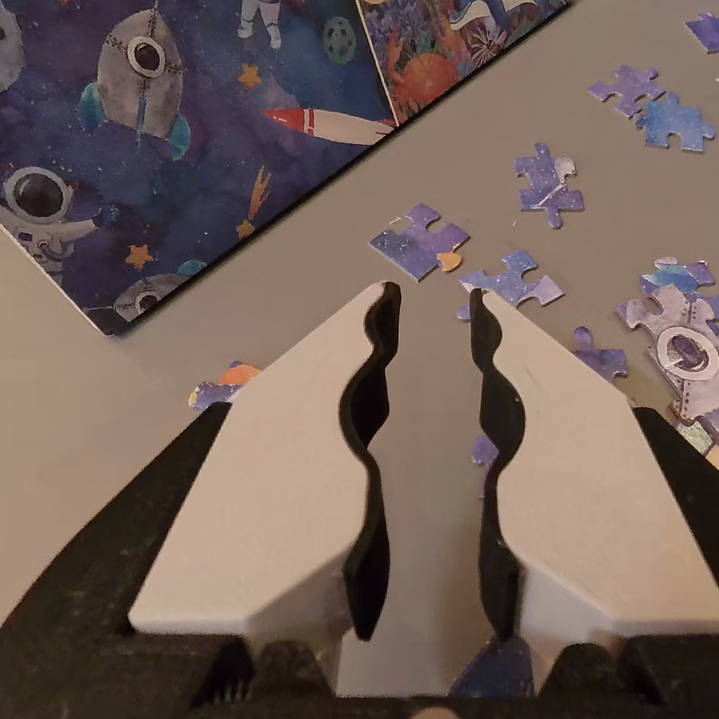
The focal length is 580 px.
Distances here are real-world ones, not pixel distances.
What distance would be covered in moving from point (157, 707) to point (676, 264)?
22.8 cm

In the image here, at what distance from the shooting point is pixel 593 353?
201 mm

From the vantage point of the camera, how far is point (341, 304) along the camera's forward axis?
221 millimetres

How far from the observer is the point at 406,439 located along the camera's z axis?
0.192 m

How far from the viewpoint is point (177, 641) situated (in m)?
0.067

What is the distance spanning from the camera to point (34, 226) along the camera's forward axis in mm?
190

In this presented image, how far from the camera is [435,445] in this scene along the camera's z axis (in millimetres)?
190

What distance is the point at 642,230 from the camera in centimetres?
22.7

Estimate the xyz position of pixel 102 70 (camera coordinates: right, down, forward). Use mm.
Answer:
(-74, -87, 186)

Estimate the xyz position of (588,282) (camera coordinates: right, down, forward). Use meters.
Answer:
(0.092, -0.031, 0.216)

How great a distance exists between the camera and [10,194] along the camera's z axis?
0.183 metres

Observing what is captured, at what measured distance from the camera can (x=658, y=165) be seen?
0.244 metres

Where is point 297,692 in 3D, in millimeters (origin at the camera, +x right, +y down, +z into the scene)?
(-5, 33, 59)
